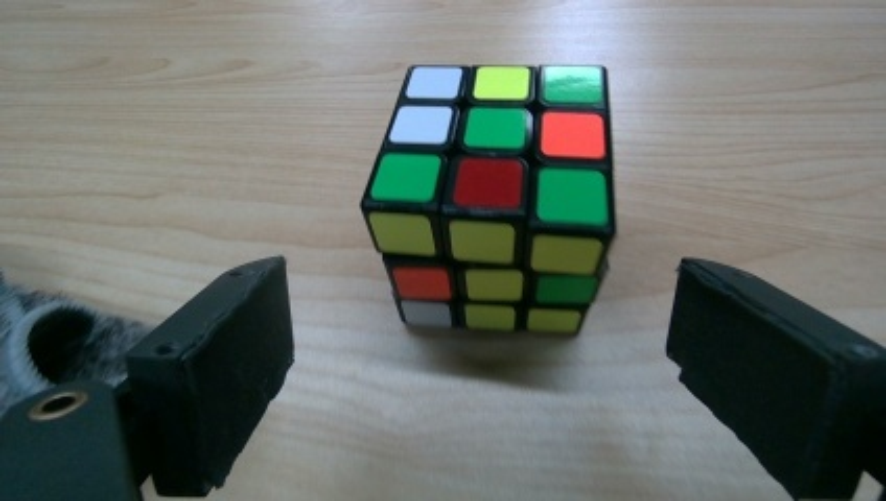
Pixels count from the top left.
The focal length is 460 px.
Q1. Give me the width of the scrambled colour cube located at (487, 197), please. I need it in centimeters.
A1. 5.8

